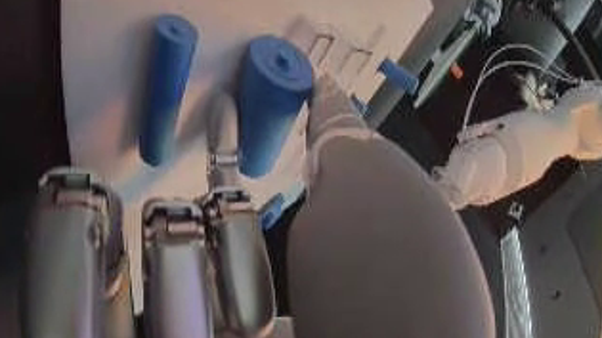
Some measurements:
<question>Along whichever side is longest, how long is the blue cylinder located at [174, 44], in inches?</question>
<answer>1.9 inches</answer>
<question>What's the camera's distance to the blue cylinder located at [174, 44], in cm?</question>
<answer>7.1 centimetres</answer>
